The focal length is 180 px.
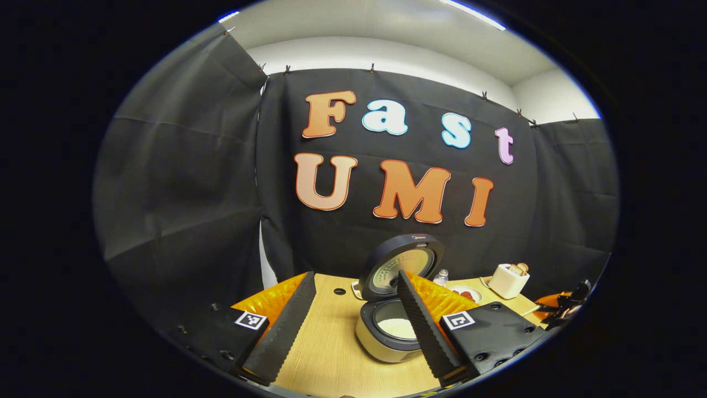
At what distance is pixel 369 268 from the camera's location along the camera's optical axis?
38.5 centimetres

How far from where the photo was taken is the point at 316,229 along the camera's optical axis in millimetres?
925

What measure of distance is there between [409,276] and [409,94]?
104.5 centimetres

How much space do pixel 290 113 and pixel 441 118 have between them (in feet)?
2.766

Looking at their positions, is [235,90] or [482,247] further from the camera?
[482,247]

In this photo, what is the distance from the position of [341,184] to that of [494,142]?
3.268 ft

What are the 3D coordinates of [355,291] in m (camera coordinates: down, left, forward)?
(0.478, -0.013, 0.732)

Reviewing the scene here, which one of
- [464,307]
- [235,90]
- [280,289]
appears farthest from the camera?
[235,90]

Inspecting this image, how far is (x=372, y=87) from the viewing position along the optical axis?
0.804 m

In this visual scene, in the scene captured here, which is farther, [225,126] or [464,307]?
[225,126]

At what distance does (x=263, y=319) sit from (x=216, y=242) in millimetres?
727

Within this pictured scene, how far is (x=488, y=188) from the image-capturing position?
0.812m

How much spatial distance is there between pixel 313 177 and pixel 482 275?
4.263 ft

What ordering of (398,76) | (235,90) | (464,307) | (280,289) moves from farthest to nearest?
(398,76), (235,90), (280,289), (464,307)

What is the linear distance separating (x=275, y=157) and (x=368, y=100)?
2.047 feet

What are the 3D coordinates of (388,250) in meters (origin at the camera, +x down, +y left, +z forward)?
(0.124, -0.078, 0.371)

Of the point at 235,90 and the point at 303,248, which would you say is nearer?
the point at 235,90

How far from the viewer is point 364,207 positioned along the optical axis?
34.21 inches

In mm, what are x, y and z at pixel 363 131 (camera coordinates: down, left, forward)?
(-403, -53, 832)

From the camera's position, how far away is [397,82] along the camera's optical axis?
0.791m

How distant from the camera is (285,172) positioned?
0.921 metres

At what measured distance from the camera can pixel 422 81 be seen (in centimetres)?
77.9

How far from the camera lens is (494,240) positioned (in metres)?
0.841
